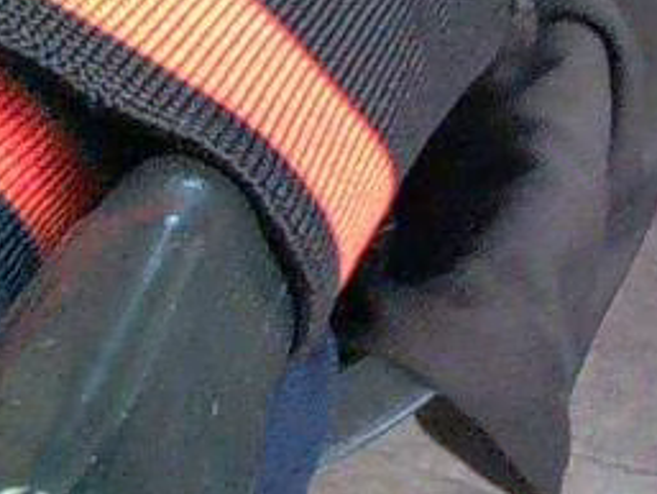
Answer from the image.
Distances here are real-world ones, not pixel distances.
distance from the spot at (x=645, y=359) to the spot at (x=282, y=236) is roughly twenty-three inches
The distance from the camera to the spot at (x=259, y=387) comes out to three inches.
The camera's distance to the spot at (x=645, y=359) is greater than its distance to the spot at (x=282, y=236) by twenty-one inches.
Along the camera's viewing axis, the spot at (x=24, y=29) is three inches out.
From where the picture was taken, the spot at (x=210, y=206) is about three inches away.
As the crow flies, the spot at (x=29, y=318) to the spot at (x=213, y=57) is one inch.
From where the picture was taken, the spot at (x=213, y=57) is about three inches away.
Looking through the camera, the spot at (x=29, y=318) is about three inches away.
